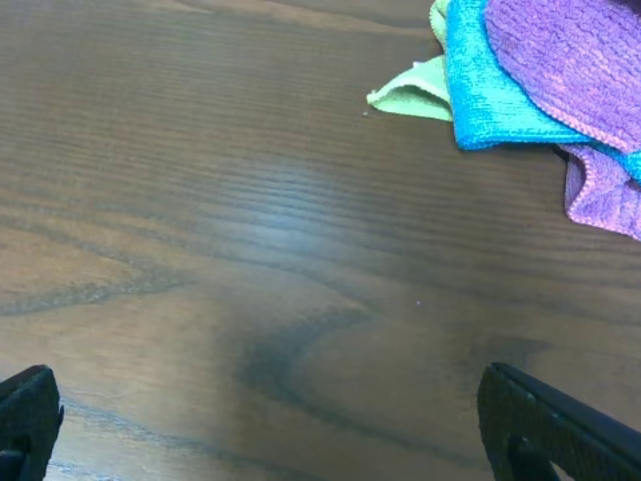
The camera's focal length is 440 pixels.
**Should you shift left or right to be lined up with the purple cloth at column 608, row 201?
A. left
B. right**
B

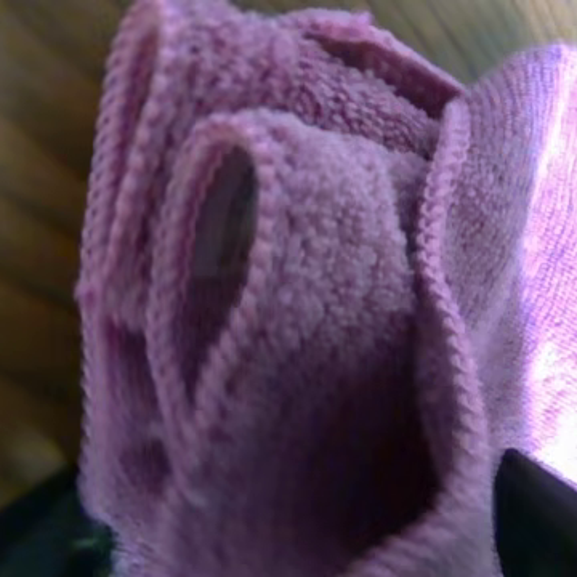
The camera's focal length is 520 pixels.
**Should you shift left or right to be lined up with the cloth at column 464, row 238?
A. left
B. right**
B

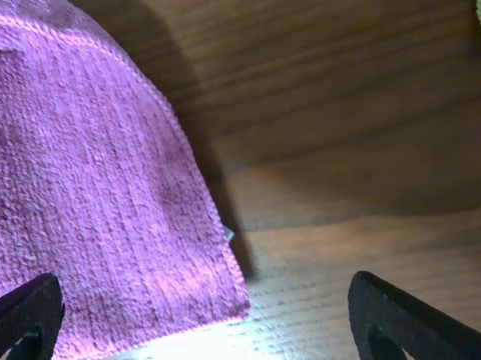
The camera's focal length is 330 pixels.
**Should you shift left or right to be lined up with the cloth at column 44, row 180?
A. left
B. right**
A

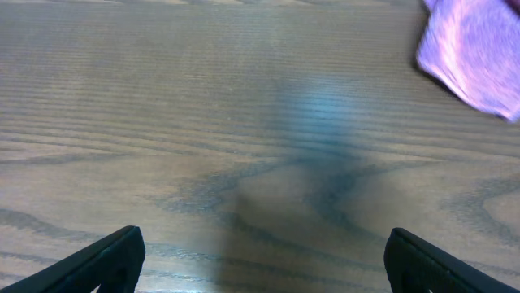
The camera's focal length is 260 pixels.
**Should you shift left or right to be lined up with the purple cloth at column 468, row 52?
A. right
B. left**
A

